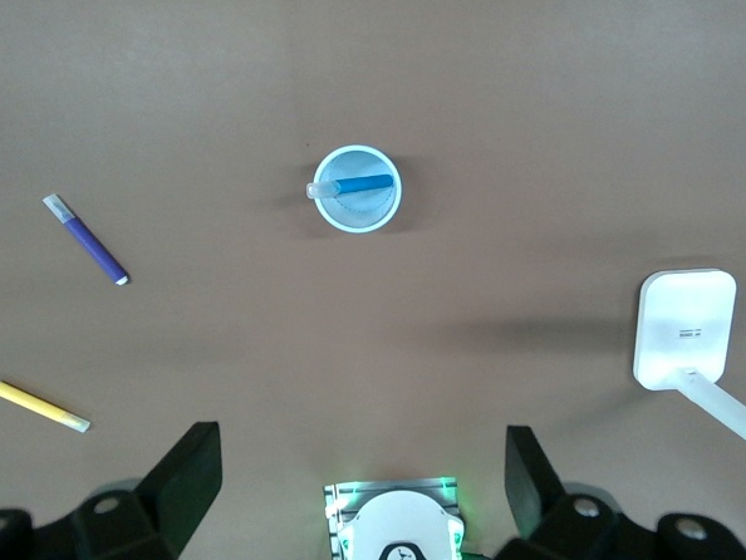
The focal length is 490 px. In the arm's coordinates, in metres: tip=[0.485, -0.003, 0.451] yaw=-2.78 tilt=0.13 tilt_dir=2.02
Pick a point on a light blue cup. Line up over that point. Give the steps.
Light blue cup: at (362, 211)
Where the gripper would land: (383, 218)
Error right in the image ~ -0.025 m
Error up in the image ~ 0.011 m
Image right, in the arm's axes = (cos(yaw), sin(yaw)) = (cos(-2.78), sin(-2.78)) = (-0.935, -0.354)
Image up, in the arm's axes = (-sin(yaw), cos(yaw)) = (0.354, -0.935)
Move = error right * image right + error up * image up = -0.025 * (-0.935, -0.354) + 0.011 * (0.354, -0.935) = (0.027, -0.001) m
Goal = tip + move = (0.485, -0.003) + (0.027, -0.001) = (0.512, -0.004) m
Distance to move = sqrt(0.027**2 + (-0.001)**2) = 0.027 m
Lined up already (within 0.02 m)? 0.027 >= 0.02, so no
